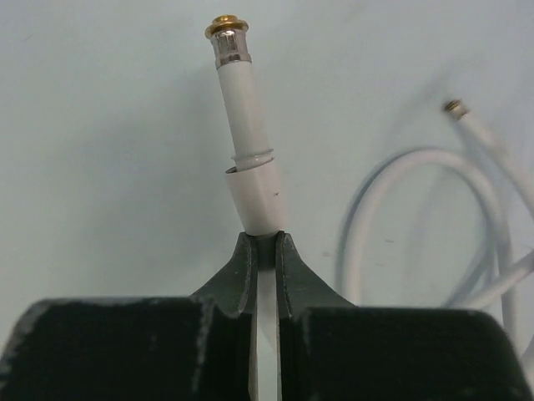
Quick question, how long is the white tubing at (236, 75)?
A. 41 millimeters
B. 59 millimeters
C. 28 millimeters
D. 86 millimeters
A
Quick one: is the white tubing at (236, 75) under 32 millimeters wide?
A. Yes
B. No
A
